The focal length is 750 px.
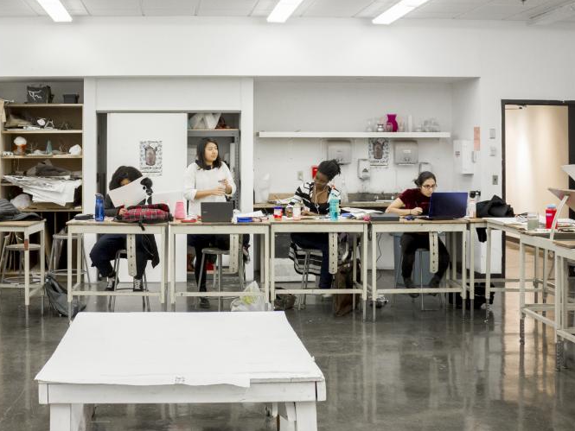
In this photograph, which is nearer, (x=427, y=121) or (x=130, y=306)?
(x=130, y=306)

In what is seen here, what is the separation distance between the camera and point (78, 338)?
3.20 metres

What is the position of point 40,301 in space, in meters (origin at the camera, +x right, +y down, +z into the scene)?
(-2.41, 0.84, 7.17)

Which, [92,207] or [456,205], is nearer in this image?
[456,205]

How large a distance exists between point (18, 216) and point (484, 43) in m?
5.71

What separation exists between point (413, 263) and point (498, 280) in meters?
0.84

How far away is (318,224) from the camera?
657 cm

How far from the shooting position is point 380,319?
6.60 meters

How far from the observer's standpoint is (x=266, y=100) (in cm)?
955

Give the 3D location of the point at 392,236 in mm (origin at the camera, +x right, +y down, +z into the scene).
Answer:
(1250, 250, 9092)

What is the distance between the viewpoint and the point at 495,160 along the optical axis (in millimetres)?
9086

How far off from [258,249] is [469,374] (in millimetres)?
4920

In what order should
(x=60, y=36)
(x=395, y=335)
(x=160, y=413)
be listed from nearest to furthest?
1. (x=160, y=413)
2. (x=395, y=335)
3. (x=60, y=36)

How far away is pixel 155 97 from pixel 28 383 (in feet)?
16.5

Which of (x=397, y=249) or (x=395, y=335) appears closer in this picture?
(x=395, y=335)

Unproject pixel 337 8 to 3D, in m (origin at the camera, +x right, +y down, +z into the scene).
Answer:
(0.54, -2.25, 8.26)

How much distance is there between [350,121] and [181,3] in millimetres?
2799

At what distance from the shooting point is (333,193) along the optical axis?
7.14 meters

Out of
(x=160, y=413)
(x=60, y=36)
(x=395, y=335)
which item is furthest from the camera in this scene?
(x=60, y=36)

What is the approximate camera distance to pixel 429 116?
32.2 ft

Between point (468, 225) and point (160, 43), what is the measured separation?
4.06 meters

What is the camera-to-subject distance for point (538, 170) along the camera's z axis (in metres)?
12.7

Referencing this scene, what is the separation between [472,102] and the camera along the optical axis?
9244 mm
